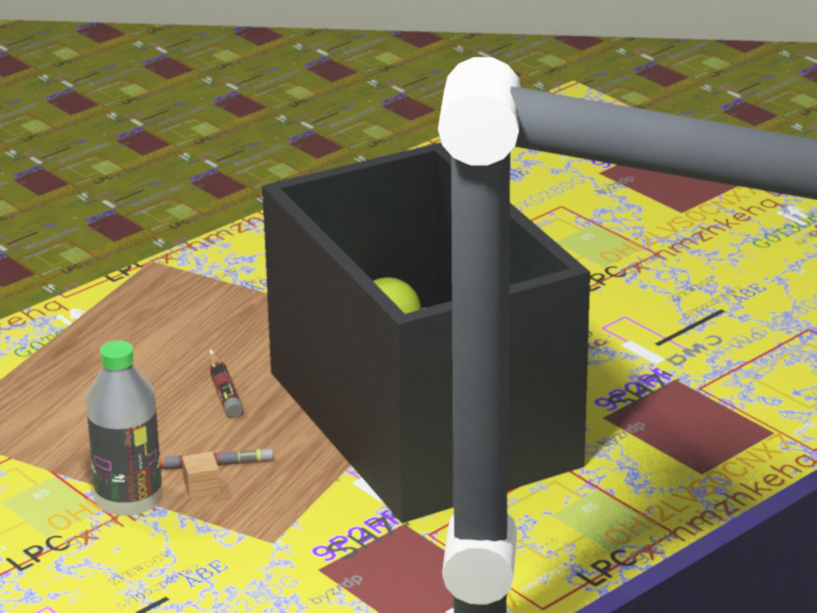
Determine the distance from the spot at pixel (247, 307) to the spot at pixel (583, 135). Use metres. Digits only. 0.88
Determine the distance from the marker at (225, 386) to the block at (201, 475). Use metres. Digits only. 0.17
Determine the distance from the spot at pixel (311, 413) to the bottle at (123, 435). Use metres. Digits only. 0.25
